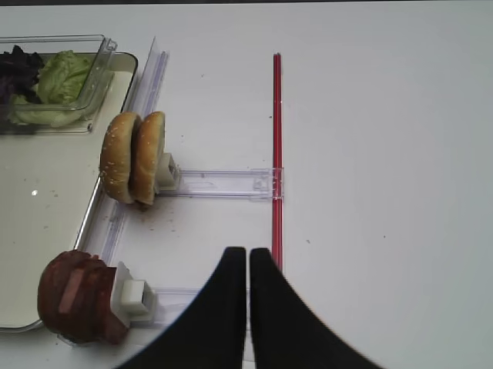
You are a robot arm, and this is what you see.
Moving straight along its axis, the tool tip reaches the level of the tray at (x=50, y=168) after 28.2 cm.
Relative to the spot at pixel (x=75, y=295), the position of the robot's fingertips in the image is higher.
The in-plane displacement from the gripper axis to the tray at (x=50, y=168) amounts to 21.4 cm to the left and 8.0 cm down.
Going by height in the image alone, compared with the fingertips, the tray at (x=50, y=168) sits higher.
